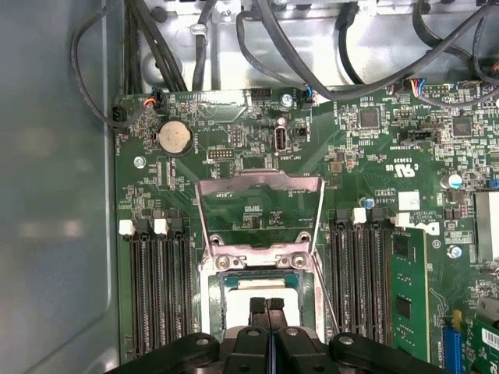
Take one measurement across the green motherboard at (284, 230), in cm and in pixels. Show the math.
True size ≈ 21.8 cm
Endpoints: (118, 230), (486, 230)
Apparent size = 486 − 118 = 368 px
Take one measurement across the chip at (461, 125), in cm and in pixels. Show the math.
True size ≈ 1.2 cm
Endpoints: (461, 117), (461, 136)
Apparent size = 136 − 117 = 19 px
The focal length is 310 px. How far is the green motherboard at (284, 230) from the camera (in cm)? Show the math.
Distance = focal length × true size / apparent size = 310 × 21.8 / 368 = 18.4 cm
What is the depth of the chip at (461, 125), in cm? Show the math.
Distance = focal length × true size / apparent size = 310 × 1.2 / 19 = 19.6 cm
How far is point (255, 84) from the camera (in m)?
0.210
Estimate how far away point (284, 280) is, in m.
0.185
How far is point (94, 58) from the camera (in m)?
0.180
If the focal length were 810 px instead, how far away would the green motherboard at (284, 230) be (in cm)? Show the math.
Distance = focal length × true size / apparent size = 810 × 21.8 / 368 = 48.0 cm
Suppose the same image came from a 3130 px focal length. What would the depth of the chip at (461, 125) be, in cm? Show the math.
Distance = focal length × true size / apparent size = 3130 × 1.2 / 19 = 197.7 cm
